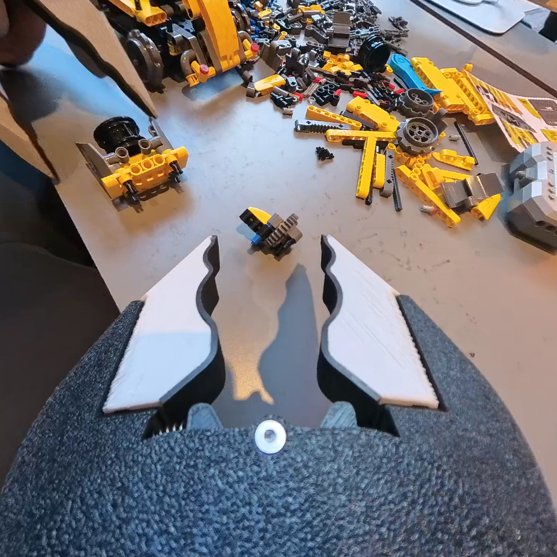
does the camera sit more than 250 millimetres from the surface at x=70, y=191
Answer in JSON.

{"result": false}

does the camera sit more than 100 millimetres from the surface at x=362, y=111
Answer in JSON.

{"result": true}

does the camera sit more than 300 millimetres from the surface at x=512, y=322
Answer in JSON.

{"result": false}

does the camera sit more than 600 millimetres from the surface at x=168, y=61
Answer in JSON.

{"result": false}

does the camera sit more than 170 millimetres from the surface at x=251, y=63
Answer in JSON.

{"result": true}

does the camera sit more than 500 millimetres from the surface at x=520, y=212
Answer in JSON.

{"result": false}

